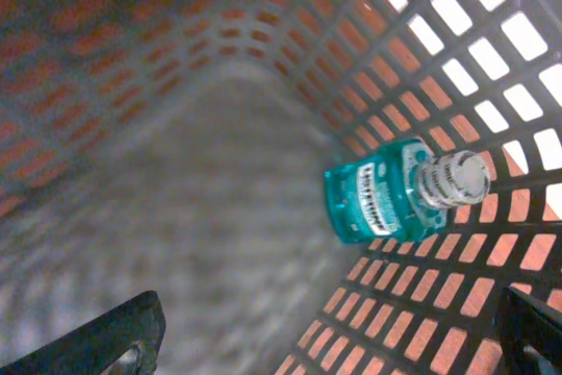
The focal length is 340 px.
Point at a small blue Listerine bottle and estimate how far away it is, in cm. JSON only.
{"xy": [391, 192], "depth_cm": 23.4}
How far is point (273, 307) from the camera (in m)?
0.307
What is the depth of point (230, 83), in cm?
32.2
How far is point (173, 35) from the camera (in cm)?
23.4
